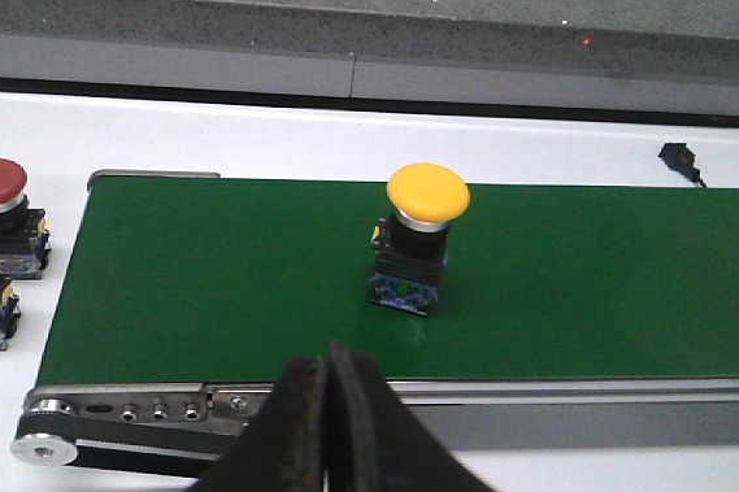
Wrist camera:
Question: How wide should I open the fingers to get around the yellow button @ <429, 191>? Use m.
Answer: about 0.038 metres

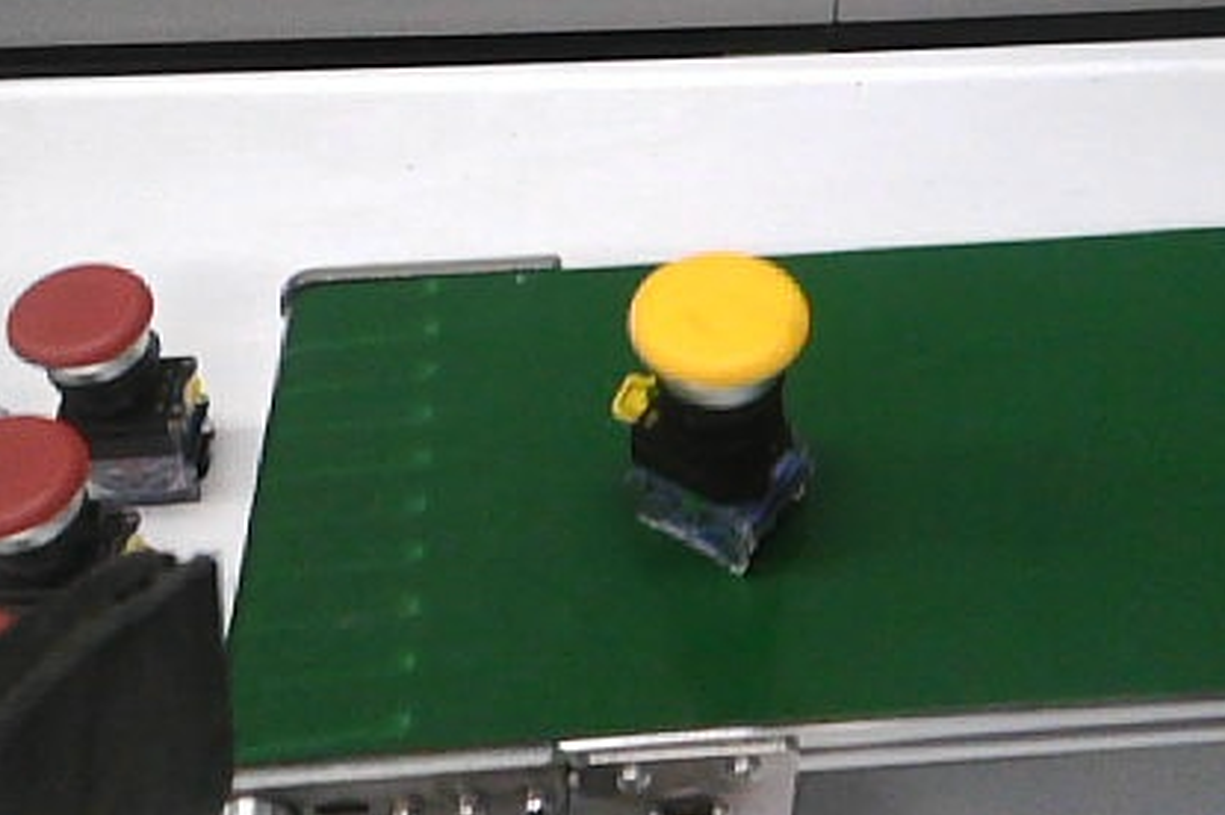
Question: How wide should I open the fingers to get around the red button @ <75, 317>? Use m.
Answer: about 0.036 metres

